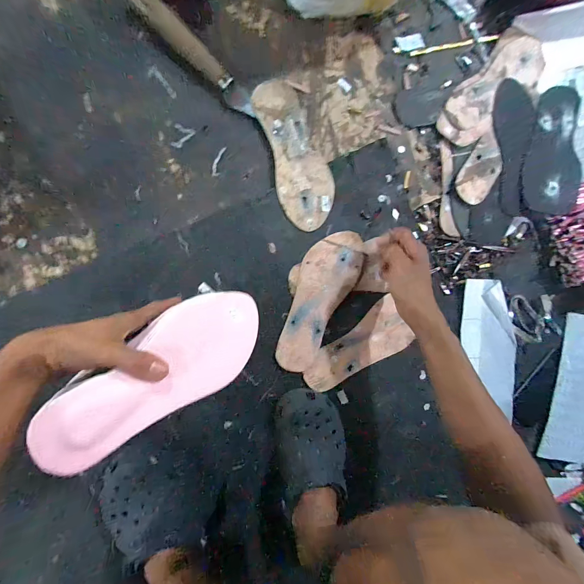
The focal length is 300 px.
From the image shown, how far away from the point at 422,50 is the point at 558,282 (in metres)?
0.492

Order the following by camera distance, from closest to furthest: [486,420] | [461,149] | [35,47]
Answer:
[486,420] → [35,47] → [461,149]

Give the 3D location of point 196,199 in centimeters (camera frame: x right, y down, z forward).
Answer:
(-14.6, -14.1, 46.1)

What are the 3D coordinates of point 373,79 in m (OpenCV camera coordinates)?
(0.137, -0.356, 0.504)

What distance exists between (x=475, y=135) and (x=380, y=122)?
0.577 ft

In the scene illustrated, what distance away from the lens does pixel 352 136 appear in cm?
49.6

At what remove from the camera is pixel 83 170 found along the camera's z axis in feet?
1.432

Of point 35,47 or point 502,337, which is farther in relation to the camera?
point 502,337

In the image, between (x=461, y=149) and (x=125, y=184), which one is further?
(x=461, y=149)

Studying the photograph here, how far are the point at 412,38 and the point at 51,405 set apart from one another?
723 mm

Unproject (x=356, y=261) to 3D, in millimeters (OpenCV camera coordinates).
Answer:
(105, -49, 489)

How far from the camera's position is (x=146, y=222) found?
17.76 inches

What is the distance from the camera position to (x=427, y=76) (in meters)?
0.524

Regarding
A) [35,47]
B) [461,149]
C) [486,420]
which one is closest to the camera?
[486,420]

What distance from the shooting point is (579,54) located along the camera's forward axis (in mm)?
574

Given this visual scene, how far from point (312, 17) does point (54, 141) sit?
0.432 m

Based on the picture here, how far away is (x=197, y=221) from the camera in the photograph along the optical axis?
46.2 centimetres

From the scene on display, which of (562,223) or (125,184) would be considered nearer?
(125,184)

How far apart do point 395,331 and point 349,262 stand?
14.8 centimetres

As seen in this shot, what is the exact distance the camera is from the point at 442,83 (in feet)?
1.735

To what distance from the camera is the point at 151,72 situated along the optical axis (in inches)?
17.35

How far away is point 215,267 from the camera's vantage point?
0.463 m

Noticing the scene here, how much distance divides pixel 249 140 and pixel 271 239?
156mm
